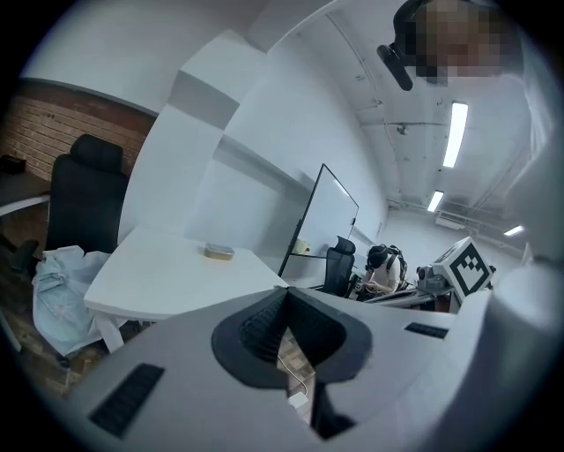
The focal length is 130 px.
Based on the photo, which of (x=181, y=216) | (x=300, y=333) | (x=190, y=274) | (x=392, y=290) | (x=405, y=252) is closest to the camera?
(x=300, y=333)

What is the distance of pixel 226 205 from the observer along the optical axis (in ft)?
3.347

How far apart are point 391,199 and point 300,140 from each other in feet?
14.490

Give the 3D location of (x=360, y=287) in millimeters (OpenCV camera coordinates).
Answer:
(884, 716, 1302)

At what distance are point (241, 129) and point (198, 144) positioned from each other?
12.66 inches

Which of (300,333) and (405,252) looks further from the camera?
(405,252)

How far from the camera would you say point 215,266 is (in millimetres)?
585

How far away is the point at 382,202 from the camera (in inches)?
135.15

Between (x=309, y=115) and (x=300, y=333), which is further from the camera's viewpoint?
(x=309, y=115)

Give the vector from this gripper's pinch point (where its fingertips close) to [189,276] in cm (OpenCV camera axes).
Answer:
(-35.6, 14.3, 31.0)

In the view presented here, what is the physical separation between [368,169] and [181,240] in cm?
305.6

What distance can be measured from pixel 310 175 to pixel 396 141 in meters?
2.011

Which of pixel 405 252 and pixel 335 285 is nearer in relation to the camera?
pixel 335 285

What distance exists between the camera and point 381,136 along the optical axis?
5.800 feet

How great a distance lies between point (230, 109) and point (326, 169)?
0.934 metres

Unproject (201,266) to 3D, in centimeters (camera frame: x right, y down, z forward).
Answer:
(-36.3, 18.7, 52.5)

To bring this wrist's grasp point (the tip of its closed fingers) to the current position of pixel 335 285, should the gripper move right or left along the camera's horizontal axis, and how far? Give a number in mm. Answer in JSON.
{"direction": "right", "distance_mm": 547}

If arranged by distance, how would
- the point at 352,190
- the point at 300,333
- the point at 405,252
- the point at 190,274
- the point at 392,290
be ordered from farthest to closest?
the point at 405,252 > the point at 352,190 > the point at 392,290 > the point at 190,274 > the point at 300,333

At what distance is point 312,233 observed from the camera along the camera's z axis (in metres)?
1.263

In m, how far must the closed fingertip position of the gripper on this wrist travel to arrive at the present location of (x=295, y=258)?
1.637

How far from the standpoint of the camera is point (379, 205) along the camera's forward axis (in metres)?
3.279

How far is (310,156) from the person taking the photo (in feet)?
4.059

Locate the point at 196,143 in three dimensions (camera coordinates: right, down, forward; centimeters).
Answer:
(-50.5, -47.1, 62.4)

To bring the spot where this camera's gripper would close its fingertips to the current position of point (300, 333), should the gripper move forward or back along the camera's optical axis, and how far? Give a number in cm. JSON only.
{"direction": "back", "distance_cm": 2.7}

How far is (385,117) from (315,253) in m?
2.234

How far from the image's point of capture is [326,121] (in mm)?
1268

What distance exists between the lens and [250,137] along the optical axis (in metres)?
0.842
